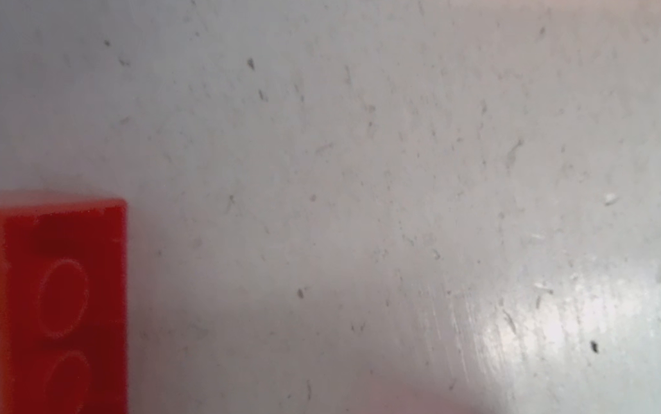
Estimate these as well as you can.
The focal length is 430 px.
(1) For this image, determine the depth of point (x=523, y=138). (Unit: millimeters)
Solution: ~90 mm
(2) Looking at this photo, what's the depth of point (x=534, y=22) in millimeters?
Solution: ~88 mm
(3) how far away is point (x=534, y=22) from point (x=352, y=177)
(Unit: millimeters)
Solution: ~50 mm
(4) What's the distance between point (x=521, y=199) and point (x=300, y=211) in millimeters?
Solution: ~49 mm
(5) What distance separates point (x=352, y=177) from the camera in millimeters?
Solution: ~94 mm
